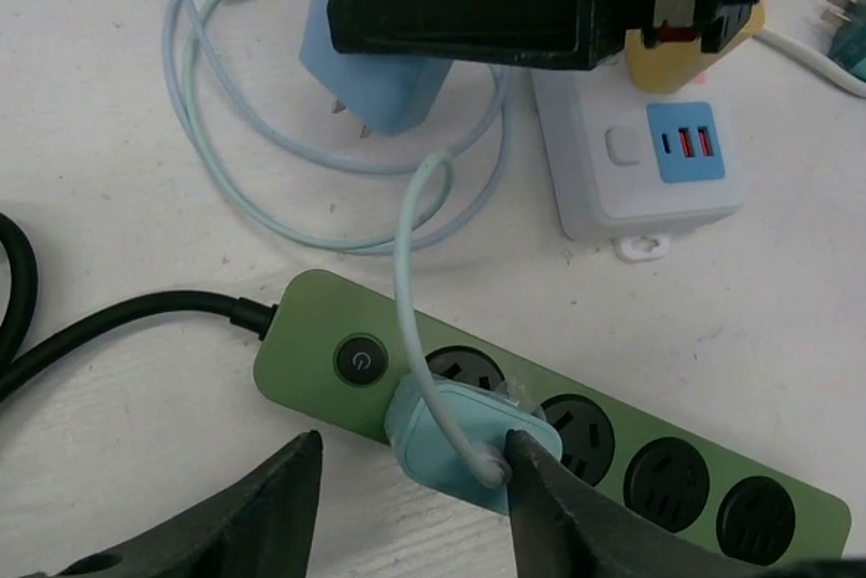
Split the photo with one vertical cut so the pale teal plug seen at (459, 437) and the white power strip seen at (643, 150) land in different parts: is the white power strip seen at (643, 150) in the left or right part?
right

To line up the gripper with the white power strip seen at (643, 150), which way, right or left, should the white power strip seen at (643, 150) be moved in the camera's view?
left

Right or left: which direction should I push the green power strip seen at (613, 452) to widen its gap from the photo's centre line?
right

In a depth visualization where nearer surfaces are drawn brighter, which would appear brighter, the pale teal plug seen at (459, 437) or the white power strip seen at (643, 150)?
the pale teal plug

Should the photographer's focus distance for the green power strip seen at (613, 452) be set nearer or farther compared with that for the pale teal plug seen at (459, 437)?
farther

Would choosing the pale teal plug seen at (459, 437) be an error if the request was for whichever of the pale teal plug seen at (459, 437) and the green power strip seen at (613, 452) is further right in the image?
yes

